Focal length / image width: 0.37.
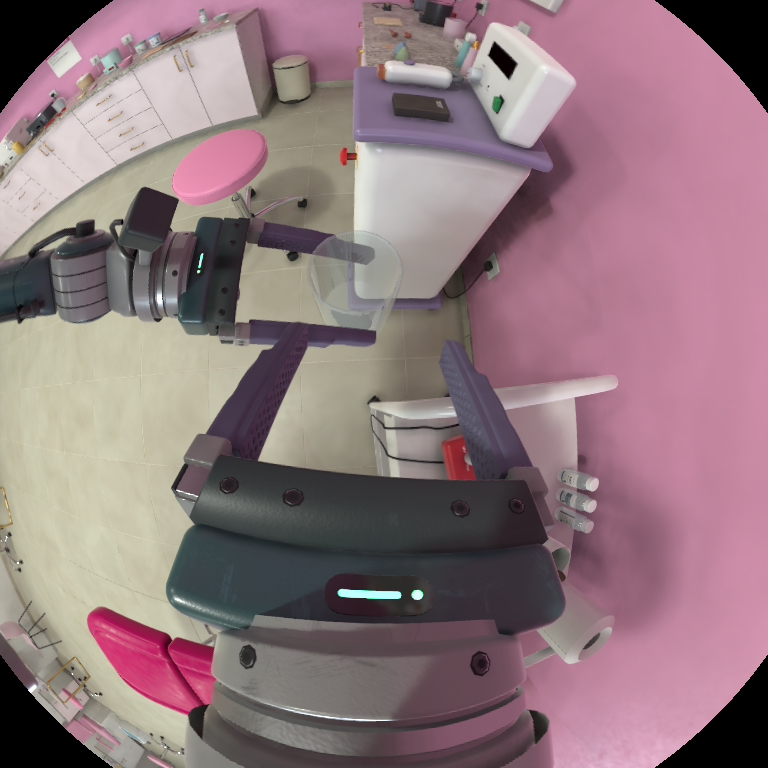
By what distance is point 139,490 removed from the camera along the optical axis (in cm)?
103.8

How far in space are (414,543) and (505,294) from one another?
97.4 cm

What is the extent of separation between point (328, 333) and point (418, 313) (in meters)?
1.095

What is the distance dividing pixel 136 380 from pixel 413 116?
62.91 inches

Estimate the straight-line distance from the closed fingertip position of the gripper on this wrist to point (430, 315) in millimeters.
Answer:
1140

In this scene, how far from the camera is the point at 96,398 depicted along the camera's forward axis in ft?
3.396

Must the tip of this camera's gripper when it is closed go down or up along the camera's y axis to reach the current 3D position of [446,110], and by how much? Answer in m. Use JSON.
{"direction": "up", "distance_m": 0.418}

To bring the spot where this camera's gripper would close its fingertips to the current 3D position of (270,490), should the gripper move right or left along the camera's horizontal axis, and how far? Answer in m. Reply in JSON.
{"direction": "left", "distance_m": 0.020}

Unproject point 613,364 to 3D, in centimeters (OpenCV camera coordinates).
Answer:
(46.9, -4.0, 44.5)

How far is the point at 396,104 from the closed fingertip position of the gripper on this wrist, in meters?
0.432

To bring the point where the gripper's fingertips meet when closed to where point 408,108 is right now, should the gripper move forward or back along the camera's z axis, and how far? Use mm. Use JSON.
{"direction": "forward", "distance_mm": 124}

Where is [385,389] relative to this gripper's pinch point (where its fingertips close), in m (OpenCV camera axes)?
(0.011, 0.048, 1.039)

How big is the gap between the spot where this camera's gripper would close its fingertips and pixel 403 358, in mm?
1064

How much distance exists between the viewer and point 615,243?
0.382 m

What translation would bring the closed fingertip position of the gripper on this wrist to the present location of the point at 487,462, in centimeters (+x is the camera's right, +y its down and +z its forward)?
(4.2, 5.2, -7.3)

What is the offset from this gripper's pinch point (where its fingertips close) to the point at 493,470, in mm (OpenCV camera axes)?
(42, 54, -79)

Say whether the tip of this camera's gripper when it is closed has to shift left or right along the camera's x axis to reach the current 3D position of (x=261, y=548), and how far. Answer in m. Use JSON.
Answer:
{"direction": "left", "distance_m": 0.018}

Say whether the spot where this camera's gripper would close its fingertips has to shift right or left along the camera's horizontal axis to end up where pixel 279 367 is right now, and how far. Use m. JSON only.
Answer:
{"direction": "left", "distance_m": 0.039}

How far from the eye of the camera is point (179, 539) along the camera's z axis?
1.046 meters

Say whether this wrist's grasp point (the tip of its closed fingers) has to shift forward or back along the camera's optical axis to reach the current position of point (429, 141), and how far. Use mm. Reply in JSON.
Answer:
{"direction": "forward", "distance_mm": 157}
